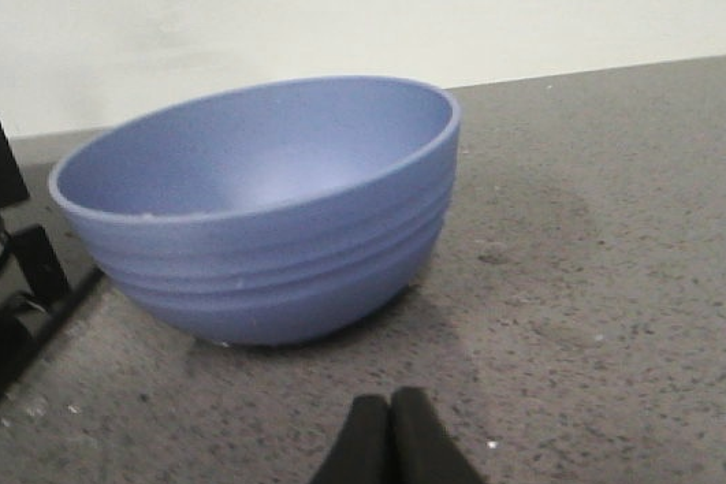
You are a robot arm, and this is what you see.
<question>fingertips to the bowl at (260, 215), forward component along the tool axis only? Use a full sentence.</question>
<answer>Projected onto the approach axis, the distance from the fingertips to the bowl comes to 0.078 m.</answer>
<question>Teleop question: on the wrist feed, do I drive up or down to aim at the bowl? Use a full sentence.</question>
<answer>In the camera picture, the jaws need to travel toward the bowl by going up.</answer>
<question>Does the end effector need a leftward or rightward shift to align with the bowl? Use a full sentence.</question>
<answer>Relative to the gripper, the bowl is on the left.</answer>
